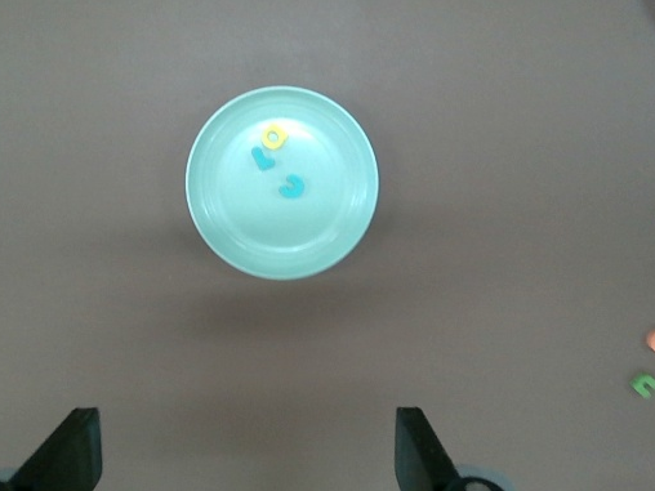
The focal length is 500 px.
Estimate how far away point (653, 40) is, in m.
0.513
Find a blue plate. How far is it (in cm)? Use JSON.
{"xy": [281, 172], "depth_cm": 52.6}
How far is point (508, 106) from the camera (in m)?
0.524
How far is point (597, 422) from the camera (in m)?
0.595
